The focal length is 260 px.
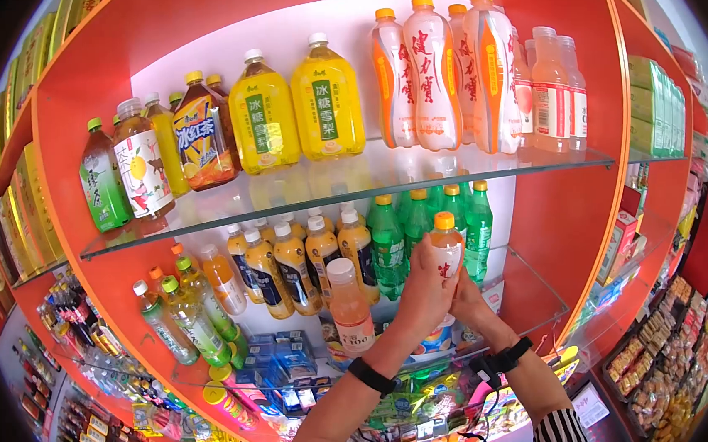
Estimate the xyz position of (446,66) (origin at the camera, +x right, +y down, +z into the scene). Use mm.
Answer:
(119, -203, 274)

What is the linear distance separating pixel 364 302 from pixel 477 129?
0.304 meters

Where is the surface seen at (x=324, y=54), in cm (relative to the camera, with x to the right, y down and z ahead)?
(-4.6, -24.8, 31.9)

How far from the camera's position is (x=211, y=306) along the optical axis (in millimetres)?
439

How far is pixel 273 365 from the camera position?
2.085 feet

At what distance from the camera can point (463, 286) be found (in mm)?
382

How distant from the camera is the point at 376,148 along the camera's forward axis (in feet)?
1.706

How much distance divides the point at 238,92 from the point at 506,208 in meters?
0.665

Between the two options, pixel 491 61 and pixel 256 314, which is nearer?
pixel 491 61

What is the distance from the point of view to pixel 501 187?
1.896 ft

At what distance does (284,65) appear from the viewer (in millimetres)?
448

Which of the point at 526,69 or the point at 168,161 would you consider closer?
the point at 526,69

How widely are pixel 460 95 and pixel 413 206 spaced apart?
0.726ft

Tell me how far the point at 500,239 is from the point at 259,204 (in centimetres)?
63.5

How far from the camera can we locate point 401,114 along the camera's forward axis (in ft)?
1.132

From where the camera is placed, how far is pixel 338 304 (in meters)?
0.382

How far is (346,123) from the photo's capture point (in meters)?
0.340

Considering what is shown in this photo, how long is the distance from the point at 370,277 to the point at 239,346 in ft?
1.603

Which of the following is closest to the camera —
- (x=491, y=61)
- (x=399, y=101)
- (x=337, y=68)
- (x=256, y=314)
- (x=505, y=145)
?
(x=491, y=61)

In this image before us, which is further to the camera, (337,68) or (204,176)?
(204,176)

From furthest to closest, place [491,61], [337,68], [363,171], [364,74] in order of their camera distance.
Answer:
[364,74], [363,171], [337,68], [491,61]

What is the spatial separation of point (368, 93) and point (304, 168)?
20.7cm

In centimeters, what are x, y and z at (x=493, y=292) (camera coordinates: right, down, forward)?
(41.9, 21.6, 66.8)
